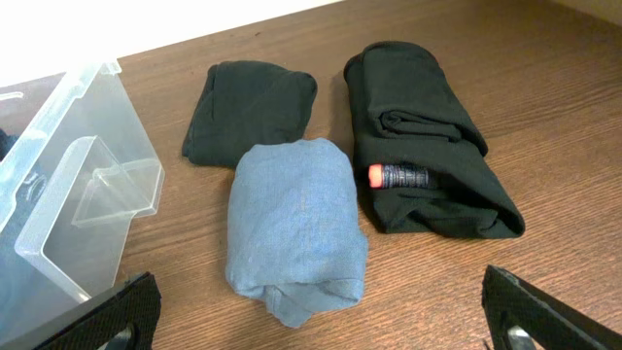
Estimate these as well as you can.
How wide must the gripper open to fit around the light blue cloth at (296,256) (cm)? 8.8 cm
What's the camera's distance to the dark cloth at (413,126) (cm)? 25.9 cm
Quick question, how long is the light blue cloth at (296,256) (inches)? 4.9 in
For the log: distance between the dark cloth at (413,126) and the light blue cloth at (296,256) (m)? 0.148 m
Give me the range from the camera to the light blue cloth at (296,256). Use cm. 18.3 cm
